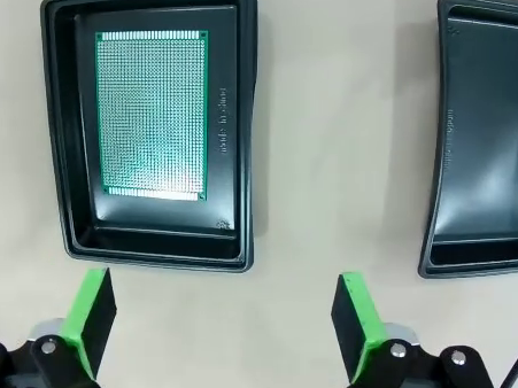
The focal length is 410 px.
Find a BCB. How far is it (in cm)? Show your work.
Position in the image: (153, 116)
Edges: (151, 31), (151, 196)
Size in the image = 196 - 31 = 165 px
Actual size ≈ 11.9 cm
Distance = focal length * actual size / size in the image = 410 * 11.9 / 165 = 29.6 cm
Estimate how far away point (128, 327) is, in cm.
34.5
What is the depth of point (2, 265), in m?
0.347
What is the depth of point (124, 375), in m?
0.366
